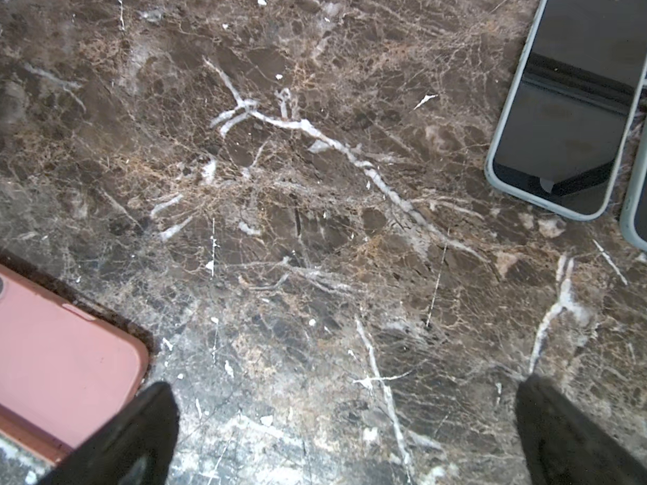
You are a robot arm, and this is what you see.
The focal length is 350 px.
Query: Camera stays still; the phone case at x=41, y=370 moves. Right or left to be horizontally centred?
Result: right
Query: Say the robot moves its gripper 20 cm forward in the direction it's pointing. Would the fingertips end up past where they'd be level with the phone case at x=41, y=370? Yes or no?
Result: yes
